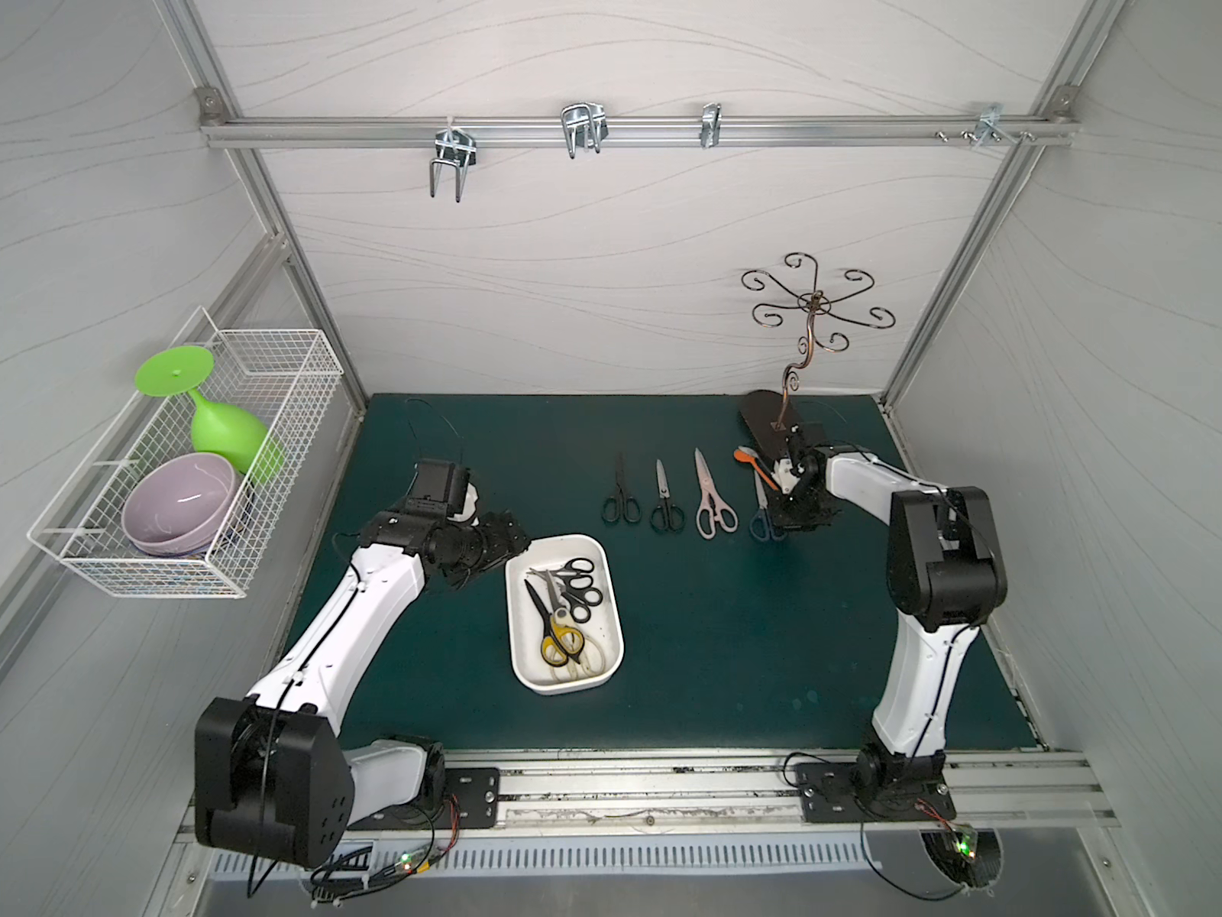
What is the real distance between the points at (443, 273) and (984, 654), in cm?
112.4
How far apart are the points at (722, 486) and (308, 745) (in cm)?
82.6
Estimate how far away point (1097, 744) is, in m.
0.766
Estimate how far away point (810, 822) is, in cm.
74.1
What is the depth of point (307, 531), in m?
1.057
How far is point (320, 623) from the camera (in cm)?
48.3
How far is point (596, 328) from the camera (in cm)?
114.3
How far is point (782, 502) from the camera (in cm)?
94.8
